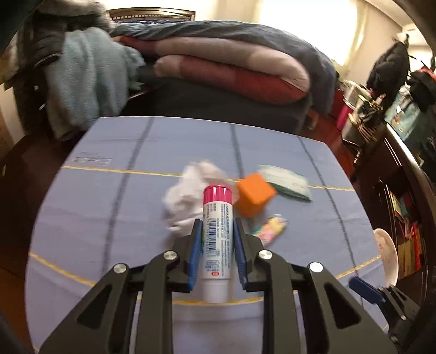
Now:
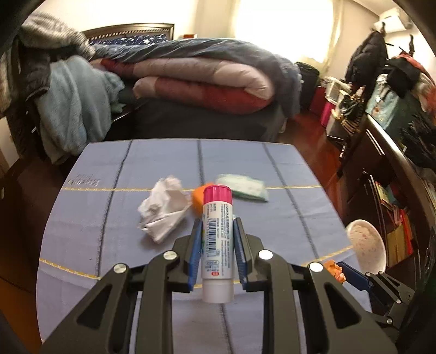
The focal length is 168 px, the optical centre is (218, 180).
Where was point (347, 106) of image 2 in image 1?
[366, 113]
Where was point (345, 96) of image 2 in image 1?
[364, 102]
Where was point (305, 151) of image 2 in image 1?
hidden
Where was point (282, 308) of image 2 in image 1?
on the gripper
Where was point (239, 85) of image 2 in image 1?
[276, 73]
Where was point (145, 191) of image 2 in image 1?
[171, 177]
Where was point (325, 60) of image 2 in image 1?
[346, 64]
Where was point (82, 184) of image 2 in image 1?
[89, 163]
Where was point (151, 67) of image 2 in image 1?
[177, 45]
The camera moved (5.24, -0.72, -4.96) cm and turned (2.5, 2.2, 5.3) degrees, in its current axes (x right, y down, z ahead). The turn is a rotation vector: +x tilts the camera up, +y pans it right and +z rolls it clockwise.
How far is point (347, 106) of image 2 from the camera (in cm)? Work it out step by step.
In image 1: (366, 113)
Lens distortion: too large to triangulate
Estimated depth ≈ 121.3 cm
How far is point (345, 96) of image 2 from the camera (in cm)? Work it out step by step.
In image 1: (364, 102)
Lens distortion: too large to triangulate
Estimated depth ≈ 121.4 cm
